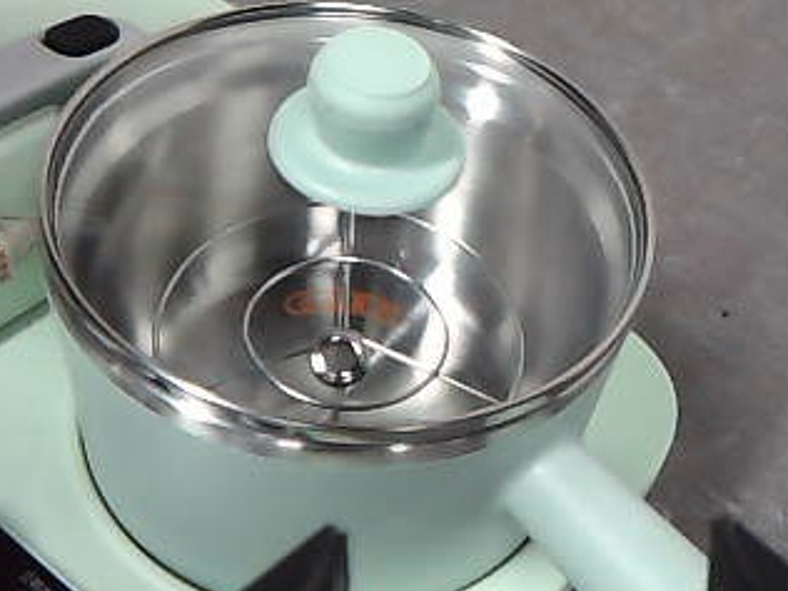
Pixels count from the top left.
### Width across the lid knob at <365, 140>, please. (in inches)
1.7

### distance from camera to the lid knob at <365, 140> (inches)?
10.5

